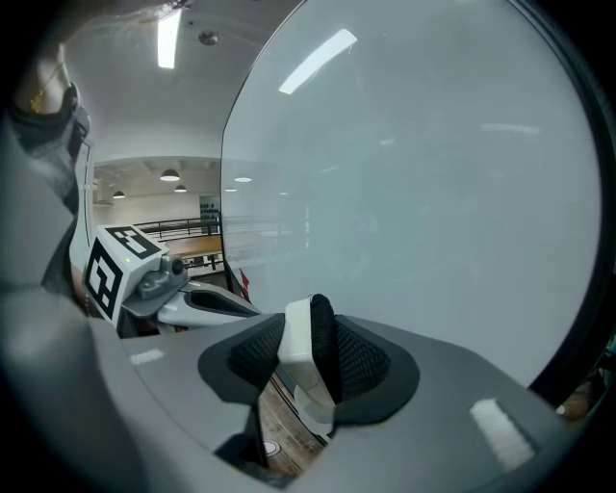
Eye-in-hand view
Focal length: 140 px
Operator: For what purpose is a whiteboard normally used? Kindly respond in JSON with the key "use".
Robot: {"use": "Writing and drawing with erasable markers"}
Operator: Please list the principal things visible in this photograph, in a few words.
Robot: Gripper, whiteboard, held black-and-white object, marker cube, ceiling lights, railing.
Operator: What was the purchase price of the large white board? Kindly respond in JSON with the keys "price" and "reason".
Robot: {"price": null, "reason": "The purchase price cannot be determined from the photograph."}
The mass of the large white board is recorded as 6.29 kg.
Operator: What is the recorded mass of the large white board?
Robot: The recorded mass of the large white board is 6.29 kg.
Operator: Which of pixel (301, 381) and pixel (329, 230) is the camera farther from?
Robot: Farther: pixel (329, 230)
